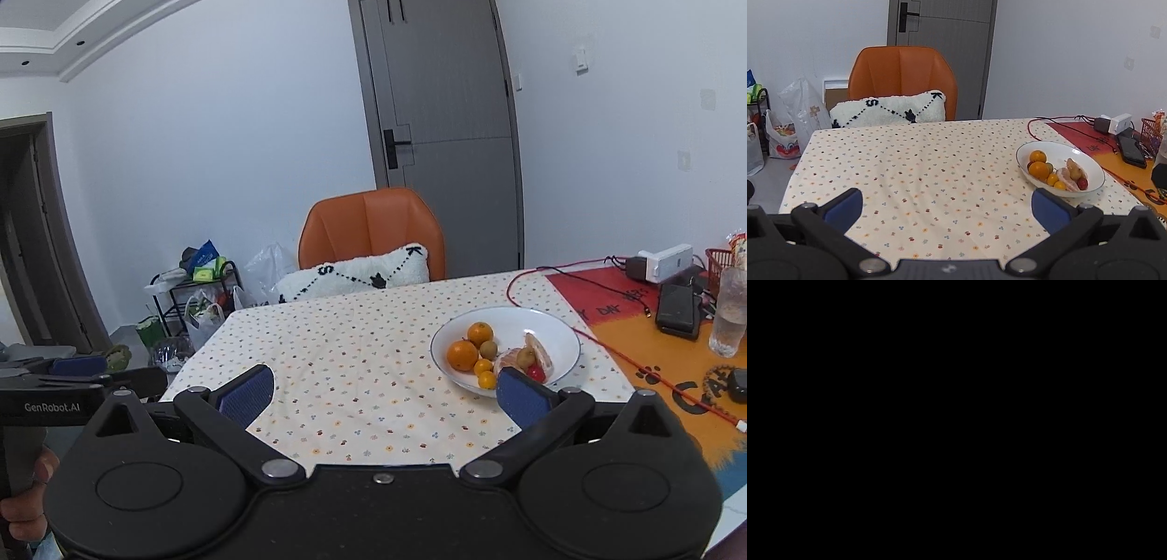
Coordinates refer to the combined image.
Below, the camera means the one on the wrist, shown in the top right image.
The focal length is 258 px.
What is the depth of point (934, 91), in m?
1.089
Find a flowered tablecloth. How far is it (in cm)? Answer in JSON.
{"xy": [924, 175], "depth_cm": 49.9}
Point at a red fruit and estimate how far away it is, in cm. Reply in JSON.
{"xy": [1083, 183], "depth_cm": 47.1}
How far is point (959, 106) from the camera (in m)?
2.284
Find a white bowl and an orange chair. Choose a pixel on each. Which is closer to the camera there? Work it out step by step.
White bowl: pixel (1088, 161), depth ≈ 53.6 cm
Orange chair: pixel (902, 78), depth ≈ 110.6 cm
Compare the depths: 53.6 < 110.6
Closer to the camera: white bowl
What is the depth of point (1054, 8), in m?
1.332
